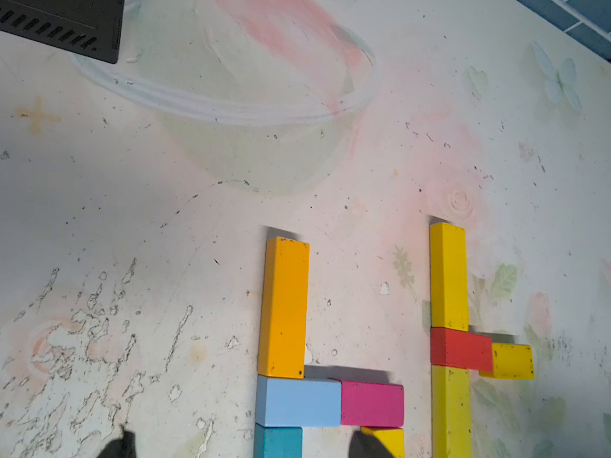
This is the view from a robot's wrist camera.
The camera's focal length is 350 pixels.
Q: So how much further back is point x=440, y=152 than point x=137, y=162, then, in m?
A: Approximately 0.171 metres.
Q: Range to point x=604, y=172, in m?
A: Approximately 0.587 metres.
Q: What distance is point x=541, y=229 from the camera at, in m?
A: Approximately 0.466 metres.
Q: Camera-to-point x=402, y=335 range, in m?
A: Approximately 0.320 metres.
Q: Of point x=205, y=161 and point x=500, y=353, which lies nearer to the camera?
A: Point x=205, y=161.
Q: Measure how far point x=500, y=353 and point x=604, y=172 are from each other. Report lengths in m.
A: Approximately 0.377 metres.
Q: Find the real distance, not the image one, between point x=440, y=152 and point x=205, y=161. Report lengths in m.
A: Approximately 0.254 metres.
